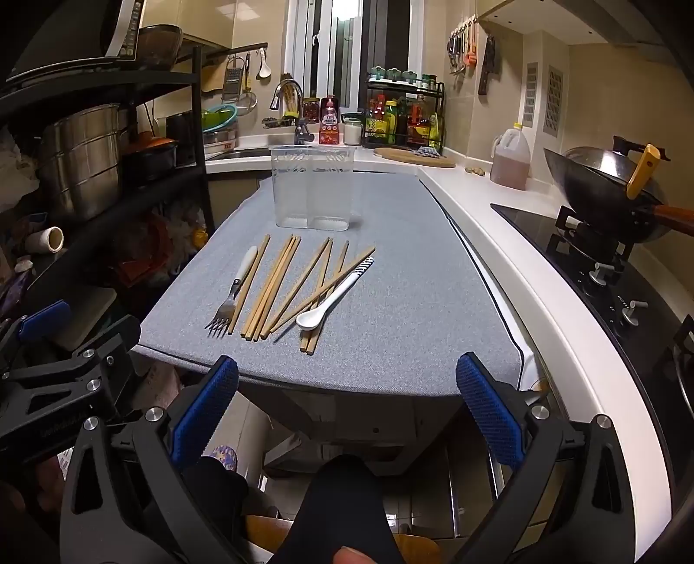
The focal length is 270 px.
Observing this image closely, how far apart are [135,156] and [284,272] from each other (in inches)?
27.84

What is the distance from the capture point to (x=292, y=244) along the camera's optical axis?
16.85 inches

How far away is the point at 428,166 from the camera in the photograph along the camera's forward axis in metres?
0.877

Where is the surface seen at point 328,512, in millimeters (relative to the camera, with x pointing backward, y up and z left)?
(-281, -330, 26)

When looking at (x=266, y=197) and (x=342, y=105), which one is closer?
(x=266, y=197)

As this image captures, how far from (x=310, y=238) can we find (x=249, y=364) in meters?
0.271

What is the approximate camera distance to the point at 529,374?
0.239 metres

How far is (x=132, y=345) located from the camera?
115mm

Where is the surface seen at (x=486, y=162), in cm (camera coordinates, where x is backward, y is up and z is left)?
(-88.7, 49.5, -56.5)

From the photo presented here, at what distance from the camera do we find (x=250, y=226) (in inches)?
19.42

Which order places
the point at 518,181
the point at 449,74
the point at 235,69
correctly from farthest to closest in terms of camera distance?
the point at 235,69 → the point at 449,74 → the point at 518,181

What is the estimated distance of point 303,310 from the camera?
0.305m

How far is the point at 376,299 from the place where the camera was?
12.90 inches

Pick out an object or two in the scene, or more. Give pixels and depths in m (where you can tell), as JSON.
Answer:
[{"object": "striped handle", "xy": [337, 291], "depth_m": 0.324}, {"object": "oil jug", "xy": [512, 162], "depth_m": 0.731}, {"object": "grey-covered table", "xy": [412, 294], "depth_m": 0.338}, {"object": "white-handled fork", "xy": [232, 294], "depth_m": 0.317}, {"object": "clear two-compartment plastic holder", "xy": [312, 187]}, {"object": "wok", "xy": [607, 186]}]

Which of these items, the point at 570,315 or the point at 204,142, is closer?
the point at 570,315

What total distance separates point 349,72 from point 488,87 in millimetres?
809

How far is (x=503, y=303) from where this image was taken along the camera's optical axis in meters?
0.323

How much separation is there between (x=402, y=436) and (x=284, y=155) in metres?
0.593
